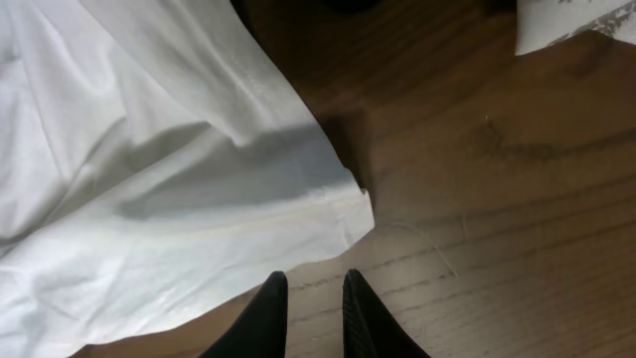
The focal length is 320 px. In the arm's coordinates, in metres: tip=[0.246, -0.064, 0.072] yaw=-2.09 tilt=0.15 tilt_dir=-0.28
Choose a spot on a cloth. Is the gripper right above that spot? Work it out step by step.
Cloth: at (180, 190)
Spot straight below the gripper: (320, 209)
Error right in the picture ≈ -0.066 m
Error up in the picture ≈ 0.012 m
Picture right, in the arm's axes = (cos(yaw), sin(yaw)) = (cos(-2.09), sin(-2.09)) = (-0.496, -0.868)
Picture up, in the arm's axes = (-sin(yaw), cos(yaw)) = (0.868, -0.496)
Move = error right · picture right + error up · picture up = -0.066 · (-0.496, -0.868) + 0.012 · (0.868, -0.496) = (0.043, 0.051) m
Target = tip + move = (0.246, -0.064) + (0.043, 0.051) = (0.289, -0.013) m
Length of the move = √(0.043² + 0.051²) = 0.067 m
Lined up (within 0.02 m)? 0.067 ≥ 0.02, so no
